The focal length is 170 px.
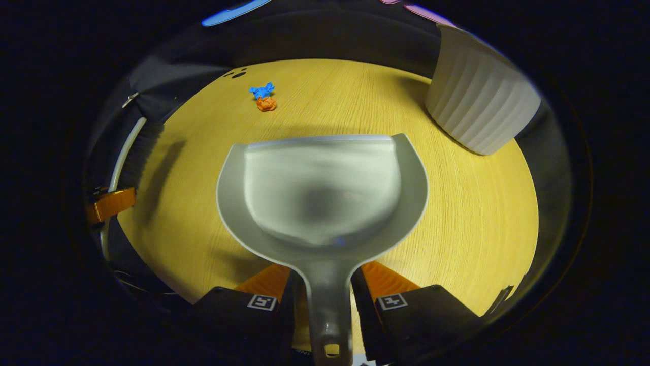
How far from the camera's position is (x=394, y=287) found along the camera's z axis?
80 millimetres

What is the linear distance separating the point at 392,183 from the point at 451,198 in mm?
88

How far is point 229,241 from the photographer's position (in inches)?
5.76

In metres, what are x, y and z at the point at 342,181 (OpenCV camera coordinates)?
(0.017, -0.006, 0.166)

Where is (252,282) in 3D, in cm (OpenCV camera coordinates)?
(-5.2, 7.6, 8.7)

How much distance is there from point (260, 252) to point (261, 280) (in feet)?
0.085

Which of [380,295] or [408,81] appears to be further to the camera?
[408,81]

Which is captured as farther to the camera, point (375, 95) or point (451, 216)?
point (375, 95)

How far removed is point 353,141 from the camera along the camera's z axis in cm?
17.4

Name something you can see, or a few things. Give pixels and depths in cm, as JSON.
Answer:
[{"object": "dustpan", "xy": [322, 195], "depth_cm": 16.2}]

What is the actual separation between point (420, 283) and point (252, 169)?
234 millimetres

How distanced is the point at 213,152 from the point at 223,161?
3.7cm

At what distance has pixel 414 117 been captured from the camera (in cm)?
22.3

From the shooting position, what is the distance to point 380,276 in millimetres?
96

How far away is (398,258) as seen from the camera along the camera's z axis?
133 mm

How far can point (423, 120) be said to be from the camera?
0.221 metres

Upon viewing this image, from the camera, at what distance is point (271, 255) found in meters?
0.114

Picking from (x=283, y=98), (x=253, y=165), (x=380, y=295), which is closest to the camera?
(x=380, y=295)
